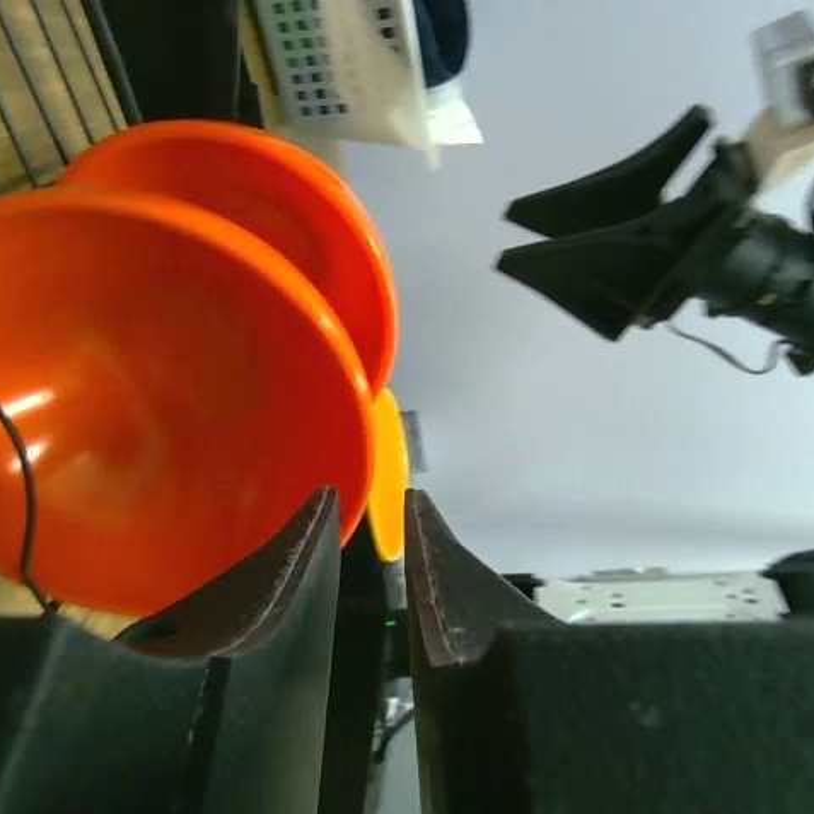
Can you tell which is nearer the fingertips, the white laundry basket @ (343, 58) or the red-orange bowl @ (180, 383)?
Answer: The red-orange bowl.
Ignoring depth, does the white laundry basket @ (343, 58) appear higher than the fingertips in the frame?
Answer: Yes.
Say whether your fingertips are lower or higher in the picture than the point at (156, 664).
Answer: Higher.
